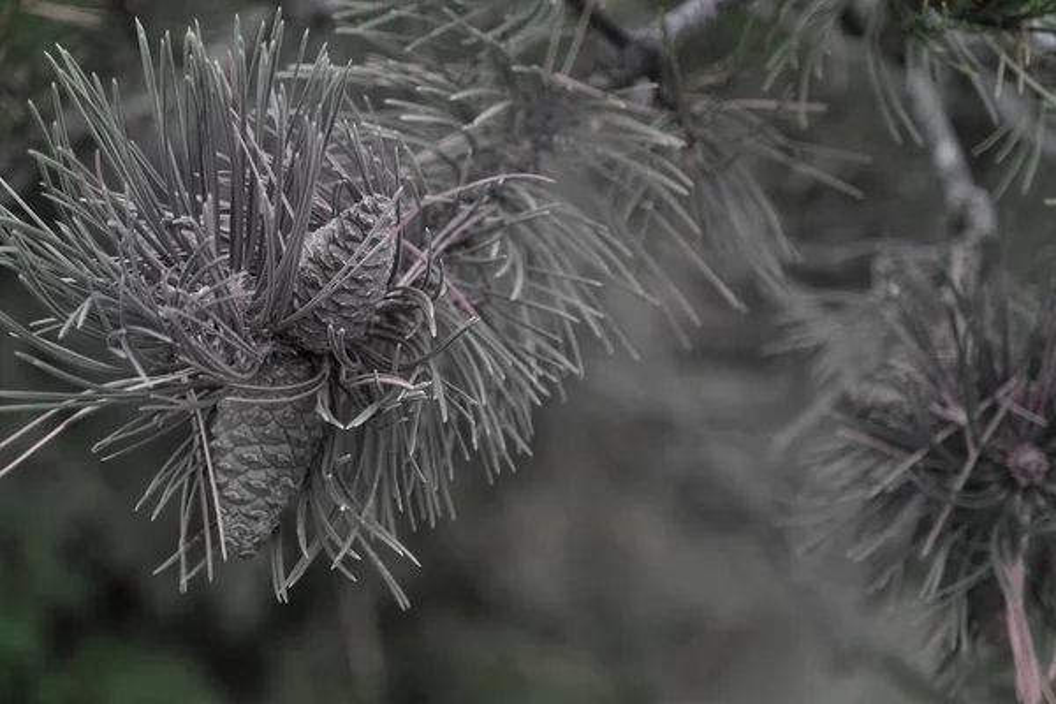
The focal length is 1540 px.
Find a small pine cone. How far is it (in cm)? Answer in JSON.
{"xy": [263, 454], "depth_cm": 35.9}
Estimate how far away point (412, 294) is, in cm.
37.6
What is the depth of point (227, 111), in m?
0.350
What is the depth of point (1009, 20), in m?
0.427
